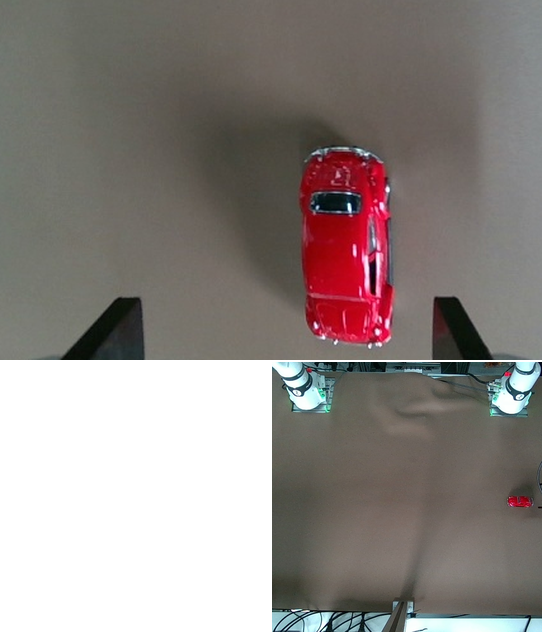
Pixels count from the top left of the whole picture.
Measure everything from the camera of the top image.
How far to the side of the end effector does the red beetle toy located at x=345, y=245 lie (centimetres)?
Right: 2.2 centimetres.

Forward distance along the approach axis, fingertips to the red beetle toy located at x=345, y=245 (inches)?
2.7 inches.

